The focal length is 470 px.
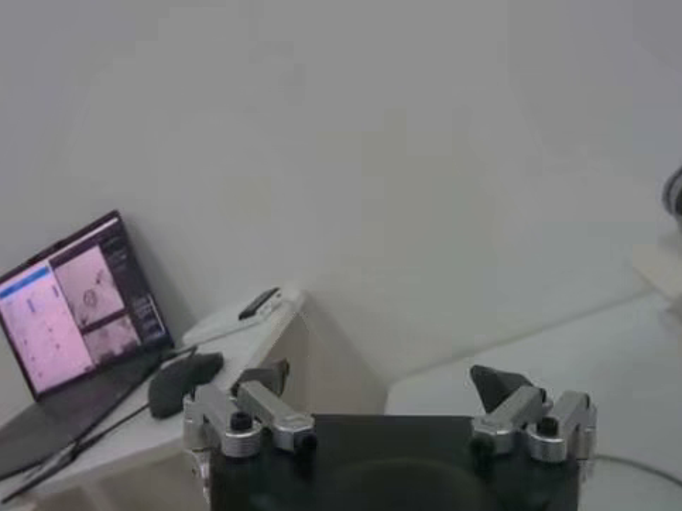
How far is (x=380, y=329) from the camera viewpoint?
0.743m

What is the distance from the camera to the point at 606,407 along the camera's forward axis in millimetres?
486

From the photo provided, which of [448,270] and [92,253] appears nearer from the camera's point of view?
[448,270]

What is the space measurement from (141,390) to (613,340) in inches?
25.02

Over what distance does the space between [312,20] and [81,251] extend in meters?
0.549

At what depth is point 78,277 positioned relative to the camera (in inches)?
32.79

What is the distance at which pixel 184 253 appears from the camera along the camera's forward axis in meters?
0.793

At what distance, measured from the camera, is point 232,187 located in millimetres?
732

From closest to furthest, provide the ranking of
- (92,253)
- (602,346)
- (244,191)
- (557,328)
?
(602,346) < (557,328) < (244,191) < (92,253)

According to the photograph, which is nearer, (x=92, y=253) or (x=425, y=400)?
(x=425, y=400)

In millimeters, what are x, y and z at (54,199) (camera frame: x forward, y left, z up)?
(825, 497, 96)

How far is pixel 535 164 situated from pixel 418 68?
7.94 inches

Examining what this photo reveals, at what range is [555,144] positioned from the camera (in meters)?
0.594

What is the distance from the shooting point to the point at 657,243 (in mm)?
333

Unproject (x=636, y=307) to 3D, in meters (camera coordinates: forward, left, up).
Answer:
(0.609, -0.402, -0.070)

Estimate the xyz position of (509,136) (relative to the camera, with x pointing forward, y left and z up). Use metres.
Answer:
(0.606, -0.223, 0.158)

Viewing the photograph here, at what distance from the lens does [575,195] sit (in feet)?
1.993

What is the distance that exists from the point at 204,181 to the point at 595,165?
22.37 inches

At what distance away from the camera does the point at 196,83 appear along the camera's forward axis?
69.6cm

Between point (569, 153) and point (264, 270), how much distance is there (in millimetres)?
483

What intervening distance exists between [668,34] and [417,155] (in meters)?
0.327

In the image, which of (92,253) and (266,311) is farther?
(92,253)

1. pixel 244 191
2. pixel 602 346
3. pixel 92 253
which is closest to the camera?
pixel 602 346
